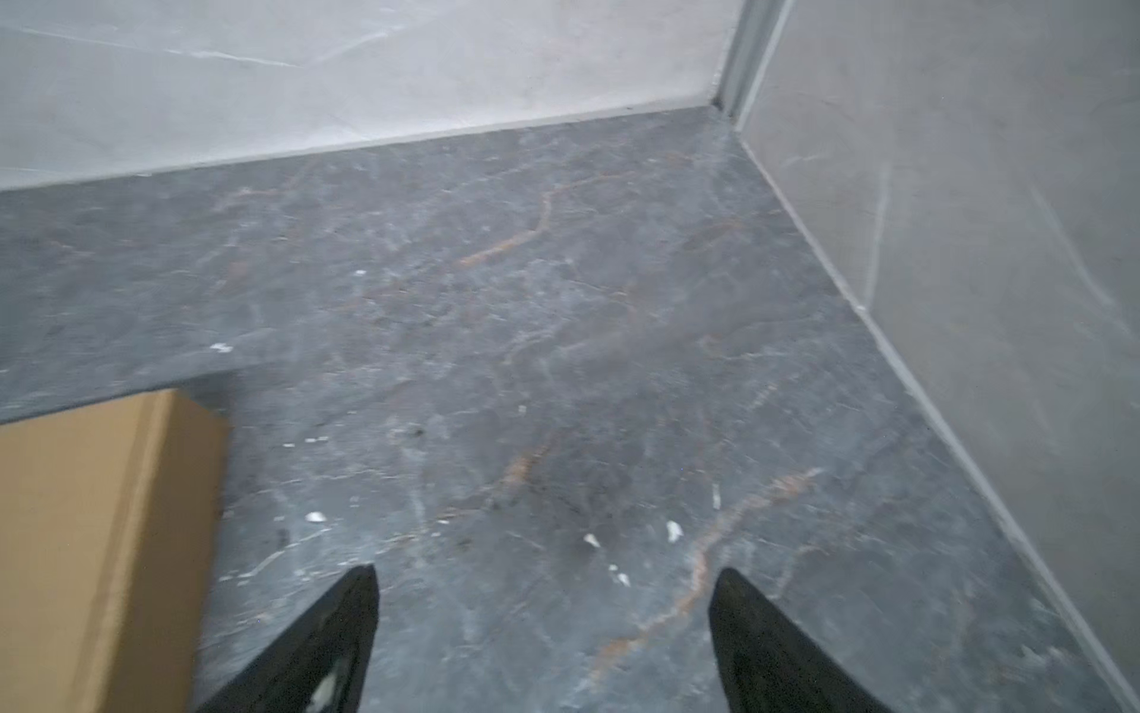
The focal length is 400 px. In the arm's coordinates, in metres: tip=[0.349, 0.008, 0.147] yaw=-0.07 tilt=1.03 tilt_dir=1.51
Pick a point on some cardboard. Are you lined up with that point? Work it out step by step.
Cardboard: pixel (108, 471)
Going straight down, the gripper lands at: (546, 609)
Offset right in the picture ≈ -0.217 m
Offset up in the picture ≈ 0.056 m
Picture right, in the arm's axes = (cos(yaw), sin(yaw)) = (cos(-0.07), sin(-0.07)) = (0.998, -0.070)
Picture up, in the arm's axes = (-sin(yaw), cos(yaw)) = (0.070, 0.998)
Move = offset right * picture right + offset up * picture up = -0.217 * (0.998, -0.070) + 0.056 * (0.070, 0.998) = (-0.213, 0.071) m
Goal = tip + move = (0.349, 0.008) + (-0.213, 0.071) = (0.136, 0.079) m
Length of the move = sqrt((-0.213)^2 + 0.071^2) = 0.225 m
Lined up (within 0.02 m)? 0.225 >= 0.02, so no
